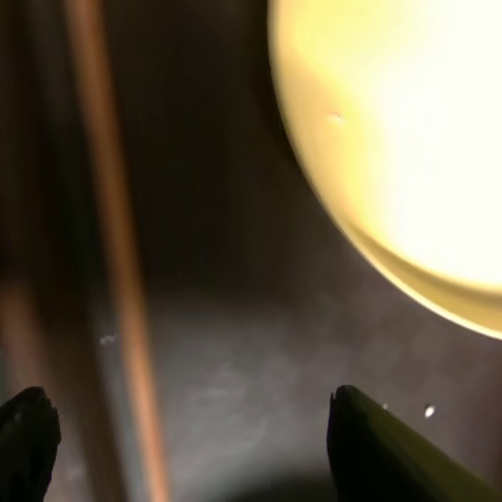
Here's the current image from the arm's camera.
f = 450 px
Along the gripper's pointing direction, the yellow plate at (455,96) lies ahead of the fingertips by 9 cm.
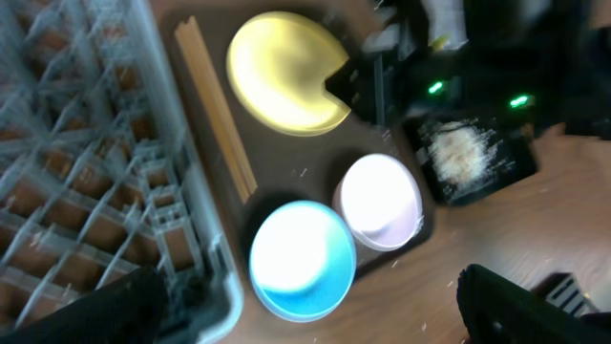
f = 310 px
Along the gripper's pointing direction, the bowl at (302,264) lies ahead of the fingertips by 21 cm.
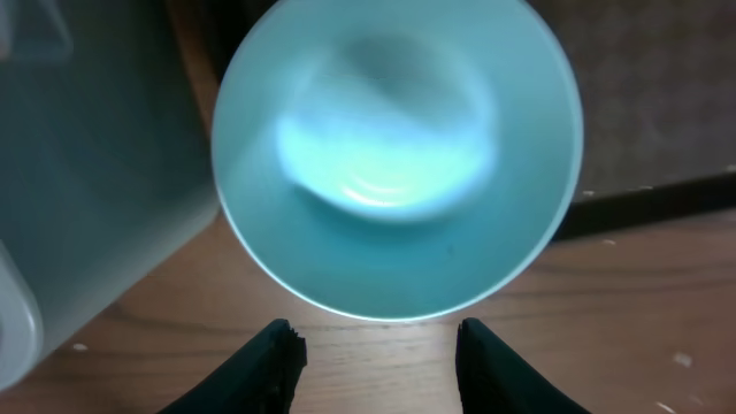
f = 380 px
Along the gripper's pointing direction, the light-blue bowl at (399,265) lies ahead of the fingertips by 7 cm.
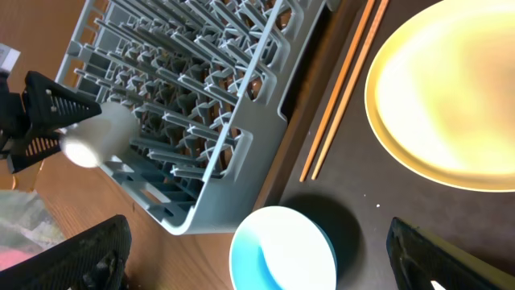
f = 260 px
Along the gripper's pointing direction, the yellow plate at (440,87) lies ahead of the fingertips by 18 cm.
